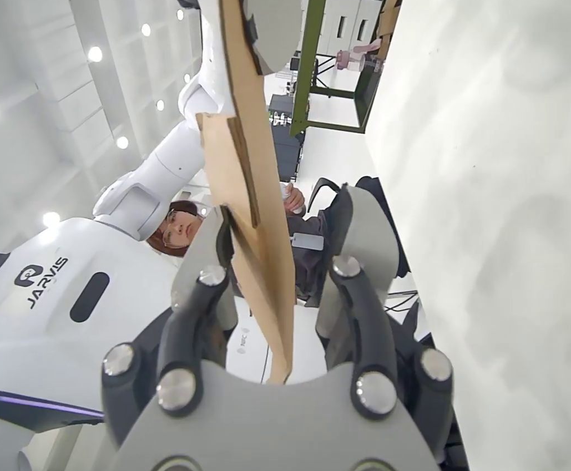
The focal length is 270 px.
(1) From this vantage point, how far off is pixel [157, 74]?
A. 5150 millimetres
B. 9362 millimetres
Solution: A. 5150 millimetres
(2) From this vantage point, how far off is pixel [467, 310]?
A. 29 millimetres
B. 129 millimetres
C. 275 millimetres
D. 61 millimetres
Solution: C. 275 millimetres
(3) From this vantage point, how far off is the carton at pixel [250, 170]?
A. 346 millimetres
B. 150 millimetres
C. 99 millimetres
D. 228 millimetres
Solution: C. 99 millimetres
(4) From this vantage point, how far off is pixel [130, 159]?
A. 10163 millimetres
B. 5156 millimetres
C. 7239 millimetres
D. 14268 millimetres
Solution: B. 5156 millimetres
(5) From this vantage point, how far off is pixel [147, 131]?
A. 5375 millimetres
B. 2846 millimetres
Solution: A. 5375 millimetres
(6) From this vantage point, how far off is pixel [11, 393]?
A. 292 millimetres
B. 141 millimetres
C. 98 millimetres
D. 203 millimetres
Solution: A. 292 millimetres
